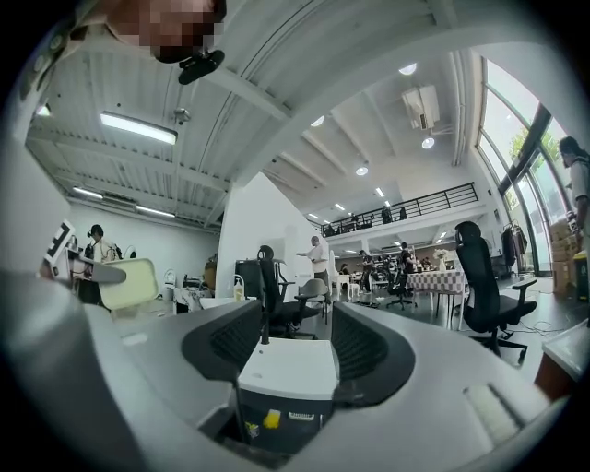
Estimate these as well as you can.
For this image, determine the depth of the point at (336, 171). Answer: 697.3 centimeters
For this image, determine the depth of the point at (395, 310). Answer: 221.8 centimeters
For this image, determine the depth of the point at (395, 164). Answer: 526.6 centimeters
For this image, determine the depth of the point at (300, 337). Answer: 147.6 centimeters
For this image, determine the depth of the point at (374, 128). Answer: 423.0 centimeters
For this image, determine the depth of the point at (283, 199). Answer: 409.1 centimeters
